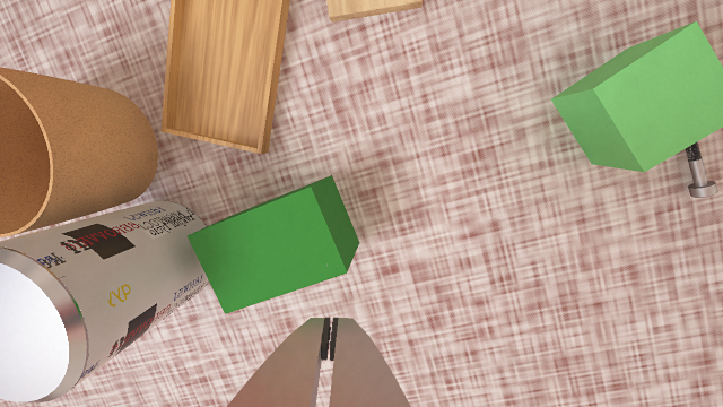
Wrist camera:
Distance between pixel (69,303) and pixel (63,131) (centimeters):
8.8
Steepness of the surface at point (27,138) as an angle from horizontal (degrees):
87
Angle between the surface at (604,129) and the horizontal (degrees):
90
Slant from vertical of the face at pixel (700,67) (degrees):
90
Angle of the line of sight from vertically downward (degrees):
13
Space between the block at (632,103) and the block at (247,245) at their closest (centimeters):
13.9
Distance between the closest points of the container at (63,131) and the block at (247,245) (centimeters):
6.0
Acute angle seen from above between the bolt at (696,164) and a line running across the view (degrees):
68
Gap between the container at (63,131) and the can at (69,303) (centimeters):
0.5
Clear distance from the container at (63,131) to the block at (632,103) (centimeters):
25.3
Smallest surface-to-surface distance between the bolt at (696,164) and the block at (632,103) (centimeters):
0.4
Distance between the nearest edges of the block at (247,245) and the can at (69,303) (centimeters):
1.9
